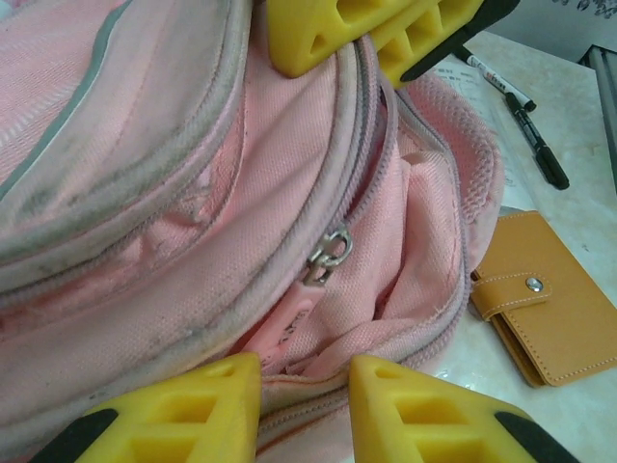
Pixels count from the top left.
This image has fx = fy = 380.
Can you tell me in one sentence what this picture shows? A worn pink bag with zips fills much of the view between yellow gripper fingers, with a tan snap-closed wallet and a couple of pens beside it on a pale surface.
I need to line up with the wallet at pixel [549, 309]. How far sideways? Probably 142 mm right.
How far away from the viewer does the wallet at pixel [549, 309] sit? Depth: 217 mm.
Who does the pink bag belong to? Can't tell from the photo.
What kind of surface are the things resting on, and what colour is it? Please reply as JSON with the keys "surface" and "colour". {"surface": "smooth tabletop", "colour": "pale, off-white"}
Is the gripper going to be short of the white-barrelled pen at pixel [492, 77] even after moving 900 mm in the direction it points? No.
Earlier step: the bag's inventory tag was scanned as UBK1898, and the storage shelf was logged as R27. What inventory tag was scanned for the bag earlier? UBK1898
Which way to the white-barrelled pen at pixel [492, 77] from the tool tip, left or right? The white-barrelled pen at pixel [492, 77]? right.
